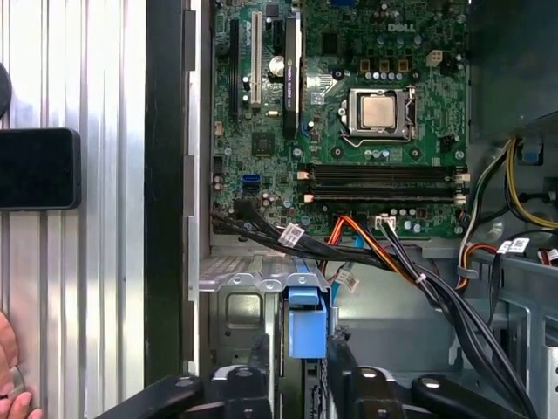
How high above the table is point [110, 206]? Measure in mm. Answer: 0 millimetres
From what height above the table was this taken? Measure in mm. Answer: 347 millimetres
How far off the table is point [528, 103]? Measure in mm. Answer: 88 millimetres
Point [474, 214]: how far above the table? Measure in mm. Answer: 24 millimetres
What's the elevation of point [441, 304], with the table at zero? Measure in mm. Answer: 78 millimetres
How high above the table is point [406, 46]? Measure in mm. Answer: 16 millimetres
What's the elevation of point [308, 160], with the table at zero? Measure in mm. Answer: 17 millimetres
